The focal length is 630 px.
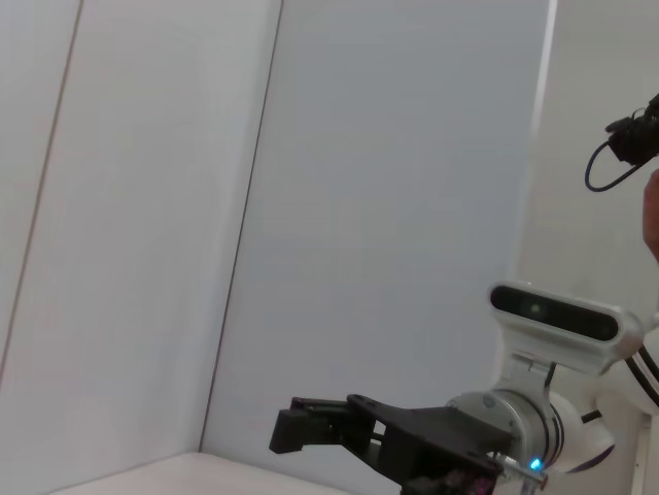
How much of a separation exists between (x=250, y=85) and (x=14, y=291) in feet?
1.47

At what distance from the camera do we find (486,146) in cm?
79.5

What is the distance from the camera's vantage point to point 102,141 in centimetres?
60.4

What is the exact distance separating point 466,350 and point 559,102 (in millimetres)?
1154

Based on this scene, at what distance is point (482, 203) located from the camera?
2.581ft

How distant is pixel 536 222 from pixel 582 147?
0.738 ft

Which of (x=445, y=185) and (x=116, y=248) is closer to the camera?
(x=116, y=248)

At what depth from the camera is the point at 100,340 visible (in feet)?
2.10

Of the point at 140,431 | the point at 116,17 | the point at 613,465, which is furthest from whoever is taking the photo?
the point at 613,465

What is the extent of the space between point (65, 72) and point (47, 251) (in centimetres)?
15.6

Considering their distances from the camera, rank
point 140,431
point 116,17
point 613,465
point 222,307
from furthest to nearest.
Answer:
point 613,465 → point 222,307 → point 140,431 → point 116,17

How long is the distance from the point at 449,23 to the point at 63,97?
51.0 centimetres

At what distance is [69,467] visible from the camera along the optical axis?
2.044ft

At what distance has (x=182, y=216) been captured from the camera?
2.452ft

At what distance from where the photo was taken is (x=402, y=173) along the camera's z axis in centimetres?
82.1

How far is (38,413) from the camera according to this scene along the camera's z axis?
575mm

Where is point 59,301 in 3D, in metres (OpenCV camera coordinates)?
(-0.241, 0.047, 0.578)

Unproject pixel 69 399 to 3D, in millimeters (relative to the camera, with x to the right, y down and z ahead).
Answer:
(-243, 144, 609)

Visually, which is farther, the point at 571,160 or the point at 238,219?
the point at 571,160

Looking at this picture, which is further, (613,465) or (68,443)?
(613,465)

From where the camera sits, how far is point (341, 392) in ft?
2.64

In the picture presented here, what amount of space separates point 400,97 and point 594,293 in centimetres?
99.6

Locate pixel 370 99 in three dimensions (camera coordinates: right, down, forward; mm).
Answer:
(64, -204, 849)
